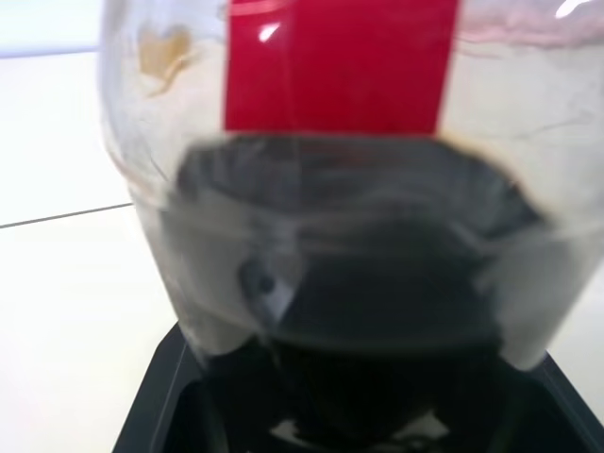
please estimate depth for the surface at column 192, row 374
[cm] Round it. 7 cm.
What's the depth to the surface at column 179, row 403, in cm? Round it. 6 cm.
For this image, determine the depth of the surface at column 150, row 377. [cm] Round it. 7 cm.
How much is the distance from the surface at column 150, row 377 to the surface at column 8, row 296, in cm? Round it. 14 cm.
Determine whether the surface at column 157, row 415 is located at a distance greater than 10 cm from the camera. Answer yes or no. No.
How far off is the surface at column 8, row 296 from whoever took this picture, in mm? 164 mm.
